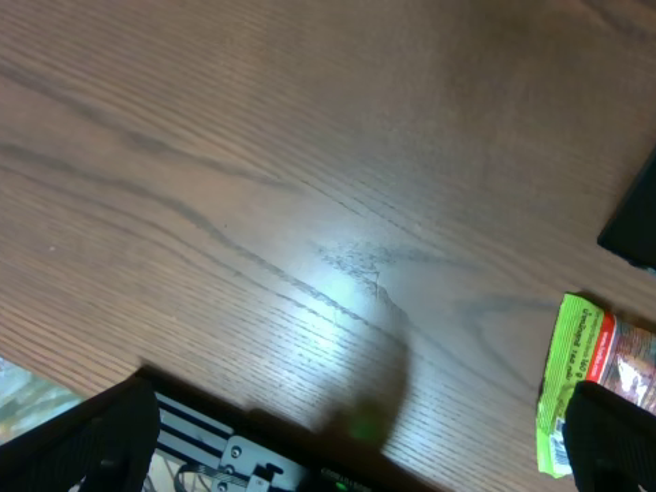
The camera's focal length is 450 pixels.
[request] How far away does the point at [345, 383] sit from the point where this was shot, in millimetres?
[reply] 368
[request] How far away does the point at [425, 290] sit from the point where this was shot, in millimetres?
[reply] 337
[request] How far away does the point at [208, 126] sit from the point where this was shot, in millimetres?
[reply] 351
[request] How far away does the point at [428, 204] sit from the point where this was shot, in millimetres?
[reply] 325
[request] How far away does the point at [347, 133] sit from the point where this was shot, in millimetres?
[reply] 328
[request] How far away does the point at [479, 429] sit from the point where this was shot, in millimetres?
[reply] 349
